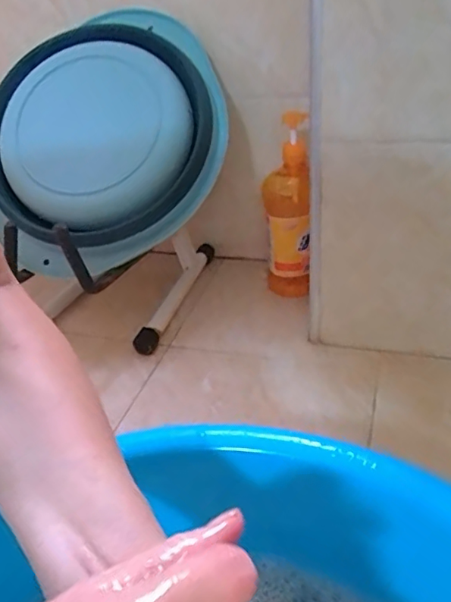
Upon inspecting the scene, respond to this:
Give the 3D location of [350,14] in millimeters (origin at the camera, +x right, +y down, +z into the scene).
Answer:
(121, -276, 512)

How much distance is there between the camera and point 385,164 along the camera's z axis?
1.844 feet

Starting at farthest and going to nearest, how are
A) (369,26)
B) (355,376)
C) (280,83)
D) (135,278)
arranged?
(135,278) → (280,83) → (355,376) → (369,26)

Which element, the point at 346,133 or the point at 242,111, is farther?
the point at 242,111

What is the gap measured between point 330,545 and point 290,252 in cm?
50.0

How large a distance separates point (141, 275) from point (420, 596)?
0.851 metres

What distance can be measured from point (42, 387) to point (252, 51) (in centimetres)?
66.9

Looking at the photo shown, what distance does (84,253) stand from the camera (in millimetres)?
688

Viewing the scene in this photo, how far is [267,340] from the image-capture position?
29.77 inches

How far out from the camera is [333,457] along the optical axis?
36.9 centimetres

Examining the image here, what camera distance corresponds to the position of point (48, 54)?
0.793 meters

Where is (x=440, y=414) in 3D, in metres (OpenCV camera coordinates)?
(0.251, 0.132, 0.615)

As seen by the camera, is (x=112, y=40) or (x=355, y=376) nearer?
(x=355, y=376)

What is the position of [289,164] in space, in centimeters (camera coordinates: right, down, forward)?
(9.5, -20.2, 78.5)

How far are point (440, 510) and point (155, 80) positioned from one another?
65.4 cm

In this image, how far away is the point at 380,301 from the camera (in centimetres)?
68.8

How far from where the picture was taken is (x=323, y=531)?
1.250ft

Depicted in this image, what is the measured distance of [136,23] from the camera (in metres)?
0.781

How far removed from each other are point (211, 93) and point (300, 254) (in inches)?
10.45

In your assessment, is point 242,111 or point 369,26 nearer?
point 369,26

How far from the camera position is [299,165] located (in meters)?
0.779

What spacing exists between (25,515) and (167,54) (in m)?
0.684

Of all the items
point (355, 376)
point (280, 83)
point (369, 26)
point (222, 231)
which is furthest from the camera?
point (222, 231)
